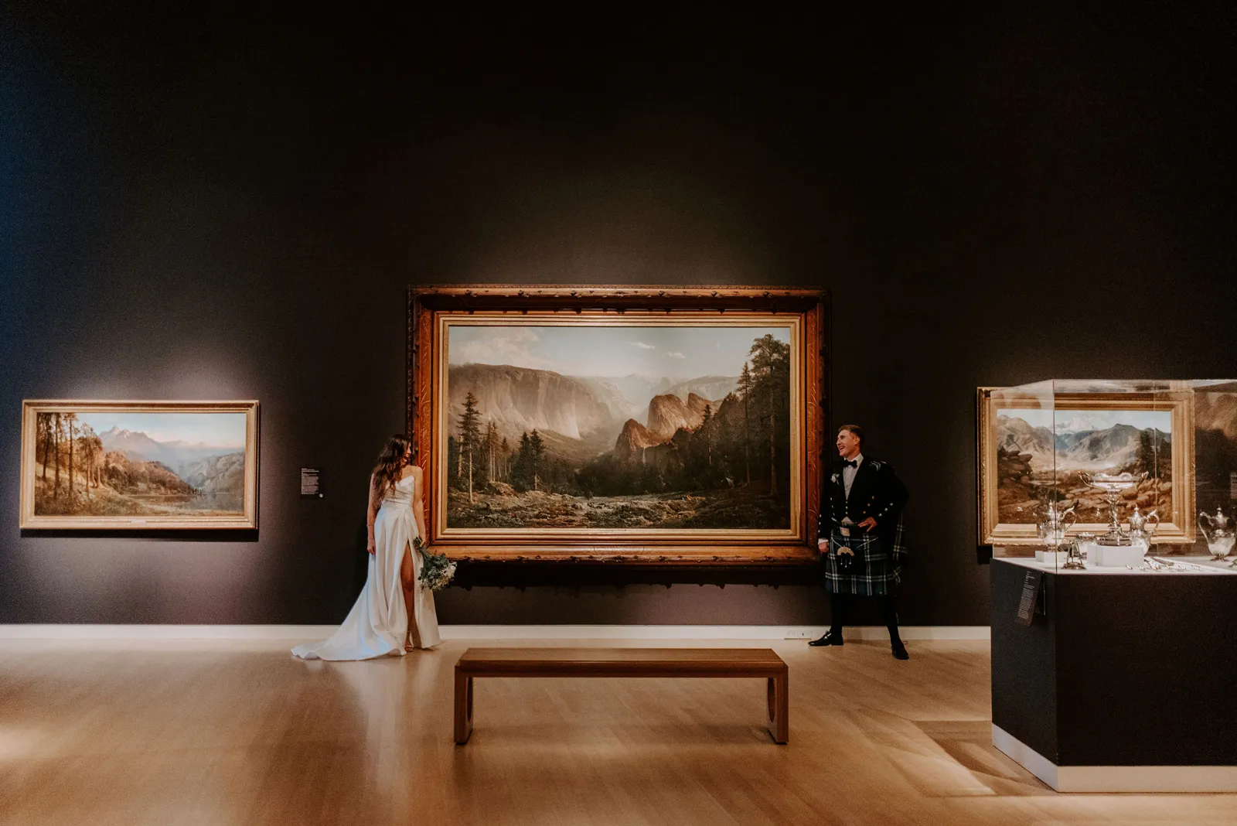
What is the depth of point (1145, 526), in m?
4.260
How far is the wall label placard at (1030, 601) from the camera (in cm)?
425.8
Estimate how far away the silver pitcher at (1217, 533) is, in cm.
424.6
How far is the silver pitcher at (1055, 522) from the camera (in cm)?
421.5
